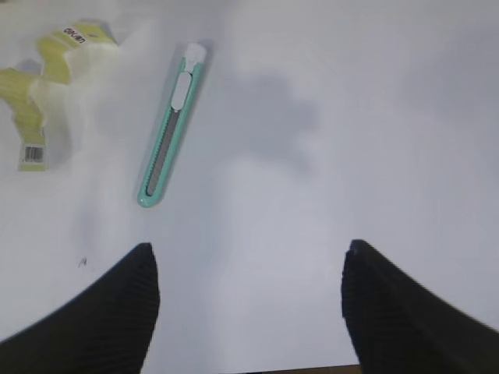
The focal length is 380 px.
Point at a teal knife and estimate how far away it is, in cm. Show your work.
Position in the image: (172, 125)
Endpoints: (146, 208), (198, 44)
Size in the image = √((198 − 146)² + (208 − 44)²) = 172 px
Actual size ≈ 12.6 cm
Distance = focal length × actual size ÷ size in the image = 380 × 12.6 ÷ 172 = 27.8 cm
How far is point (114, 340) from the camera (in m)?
0.086
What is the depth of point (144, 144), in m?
0.293
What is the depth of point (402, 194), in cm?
28.8
